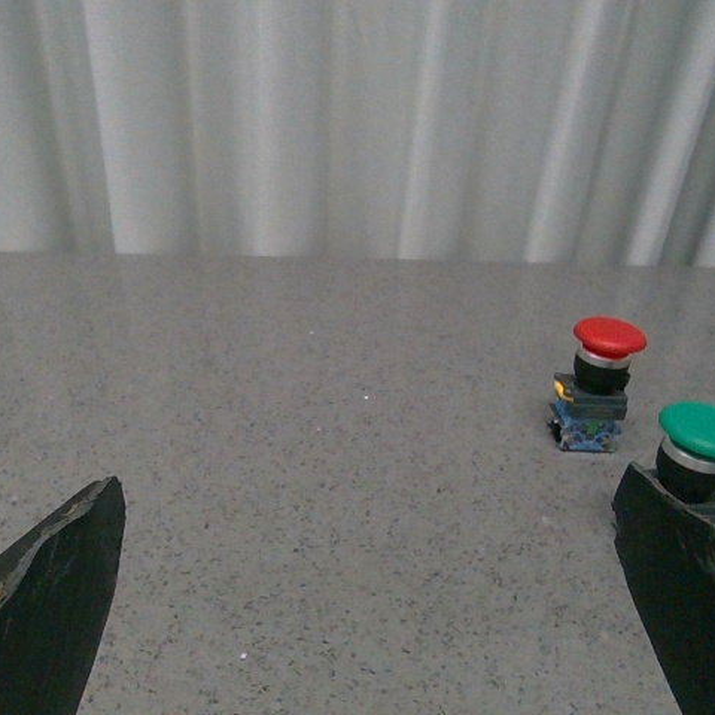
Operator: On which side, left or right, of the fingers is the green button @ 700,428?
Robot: right
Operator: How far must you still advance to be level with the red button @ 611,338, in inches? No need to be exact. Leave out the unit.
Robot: 8
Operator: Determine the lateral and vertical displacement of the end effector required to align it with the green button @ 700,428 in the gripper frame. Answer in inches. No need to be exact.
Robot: right: 6 / down: 3
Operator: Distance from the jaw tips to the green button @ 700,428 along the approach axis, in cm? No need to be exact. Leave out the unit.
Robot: 13
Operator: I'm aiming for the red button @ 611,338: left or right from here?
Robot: right
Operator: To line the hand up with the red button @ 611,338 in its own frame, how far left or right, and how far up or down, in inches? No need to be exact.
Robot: right: 6 / down: 3
